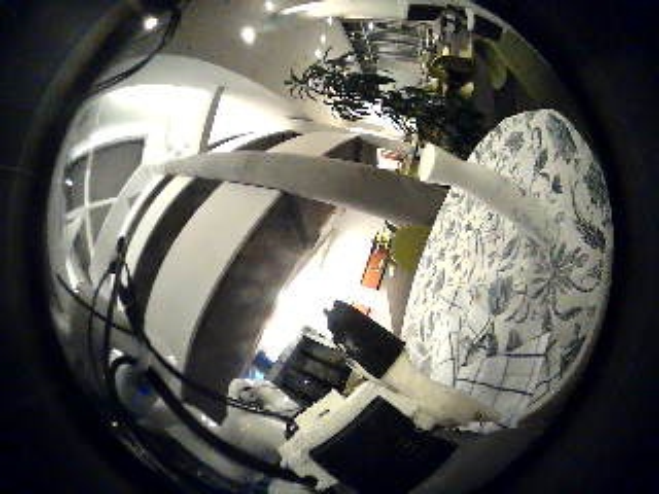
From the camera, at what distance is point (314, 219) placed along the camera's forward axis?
2.908 meters

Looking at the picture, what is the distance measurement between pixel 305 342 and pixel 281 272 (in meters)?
2.129

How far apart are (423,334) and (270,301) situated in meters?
2.766

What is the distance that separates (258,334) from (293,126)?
5.791 m

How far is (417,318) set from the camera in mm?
563

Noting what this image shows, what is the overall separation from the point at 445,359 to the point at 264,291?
8.672 feet

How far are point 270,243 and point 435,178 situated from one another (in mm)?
2256

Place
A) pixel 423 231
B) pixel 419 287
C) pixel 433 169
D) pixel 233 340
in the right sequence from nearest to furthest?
pixel 433 169, pixel 419 287, pixel 423 231, pixel 233 340

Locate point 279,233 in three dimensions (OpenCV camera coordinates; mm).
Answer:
(-727, -146, 2311)

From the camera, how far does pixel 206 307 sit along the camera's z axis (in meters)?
1.433

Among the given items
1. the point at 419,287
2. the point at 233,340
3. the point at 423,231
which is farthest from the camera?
the point at 233,340

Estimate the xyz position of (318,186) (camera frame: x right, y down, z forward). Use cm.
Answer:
(-10.8, -68.1, 180.8)

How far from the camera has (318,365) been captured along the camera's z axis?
3140 millimetres

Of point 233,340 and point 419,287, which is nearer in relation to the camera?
point 419,287

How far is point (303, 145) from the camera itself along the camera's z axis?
9.580ft

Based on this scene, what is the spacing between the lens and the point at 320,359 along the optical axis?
324.6cm

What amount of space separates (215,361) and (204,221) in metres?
2.129

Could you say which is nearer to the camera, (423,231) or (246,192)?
(423,231)

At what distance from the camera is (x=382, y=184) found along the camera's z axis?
5.203ft

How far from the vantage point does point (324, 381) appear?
2.734 m

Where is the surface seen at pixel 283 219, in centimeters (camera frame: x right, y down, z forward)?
(-65.5, -35.9, 227.2)

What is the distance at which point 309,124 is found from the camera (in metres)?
4.139
